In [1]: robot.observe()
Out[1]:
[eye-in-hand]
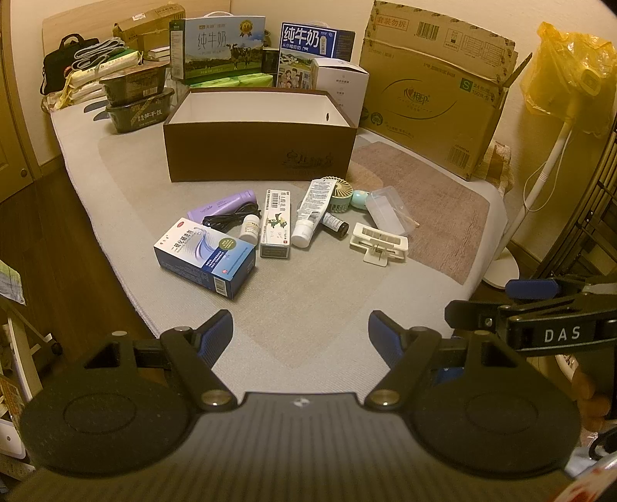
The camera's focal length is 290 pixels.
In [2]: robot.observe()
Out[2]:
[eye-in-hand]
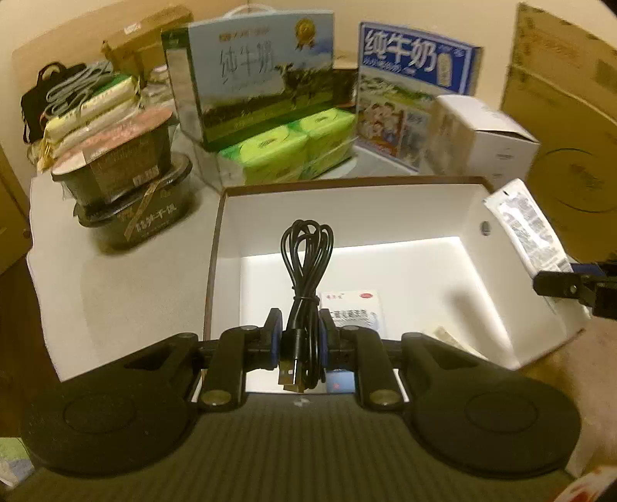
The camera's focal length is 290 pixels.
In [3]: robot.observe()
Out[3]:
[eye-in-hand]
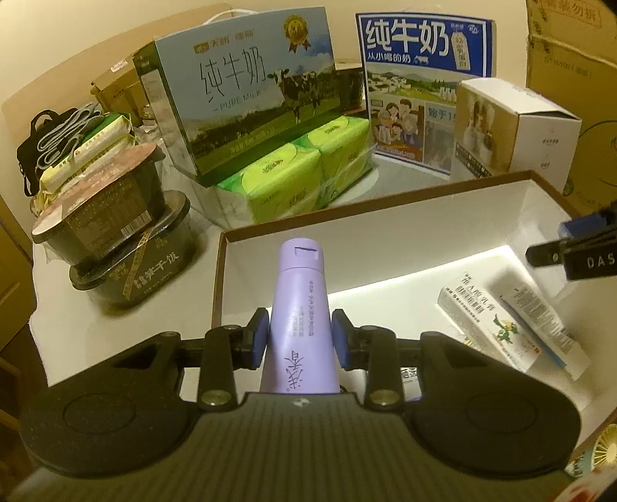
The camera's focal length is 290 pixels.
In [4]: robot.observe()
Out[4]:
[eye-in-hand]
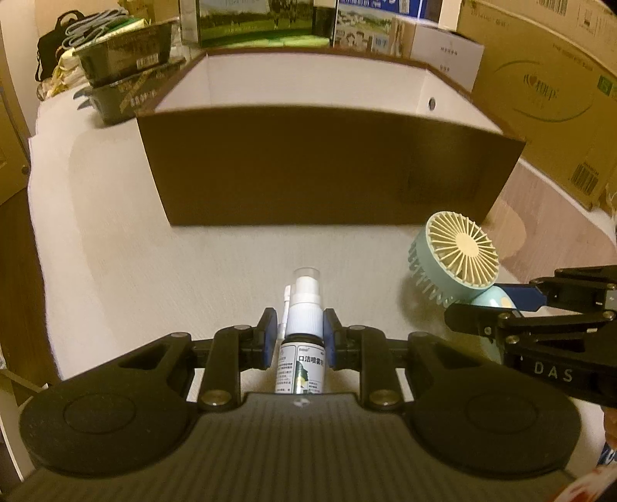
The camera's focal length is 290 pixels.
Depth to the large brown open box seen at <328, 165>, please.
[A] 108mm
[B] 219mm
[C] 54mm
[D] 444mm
B

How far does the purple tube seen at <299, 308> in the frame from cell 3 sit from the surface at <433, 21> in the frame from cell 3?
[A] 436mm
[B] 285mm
A

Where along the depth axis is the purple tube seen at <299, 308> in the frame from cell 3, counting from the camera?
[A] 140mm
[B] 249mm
A

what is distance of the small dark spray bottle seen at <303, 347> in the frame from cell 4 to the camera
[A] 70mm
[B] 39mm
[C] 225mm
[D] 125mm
D

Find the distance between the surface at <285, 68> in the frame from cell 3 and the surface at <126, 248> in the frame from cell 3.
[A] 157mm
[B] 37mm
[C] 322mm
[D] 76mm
C

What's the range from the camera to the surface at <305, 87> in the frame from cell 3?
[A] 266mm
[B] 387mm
B

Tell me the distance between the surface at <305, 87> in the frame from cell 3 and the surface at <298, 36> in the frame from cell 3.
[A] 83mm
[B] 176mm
A

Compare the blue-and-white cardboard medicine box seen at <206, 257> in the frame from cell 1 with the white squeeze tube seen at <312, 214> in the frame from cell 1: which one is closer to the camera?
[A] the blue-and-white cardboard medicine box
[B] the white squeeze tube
A

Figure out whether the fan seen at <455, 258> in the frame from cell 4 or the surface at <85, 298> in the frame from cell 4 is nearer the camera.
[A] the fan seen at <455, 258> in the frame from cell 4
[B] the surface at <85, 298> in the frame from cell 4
A

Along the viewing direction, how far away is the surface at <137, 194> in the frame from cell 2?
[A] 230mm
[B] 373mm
B

